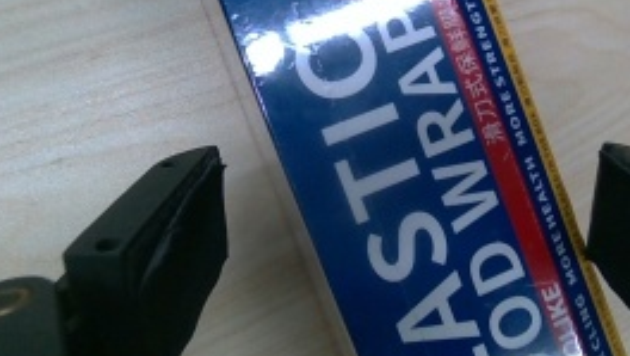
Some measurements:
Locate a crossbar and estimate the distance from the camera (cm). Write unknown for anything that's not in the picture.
unknown
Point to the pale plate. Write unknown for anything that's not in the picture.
unknown
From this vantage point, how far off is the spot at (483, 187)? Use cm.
9.1 cm
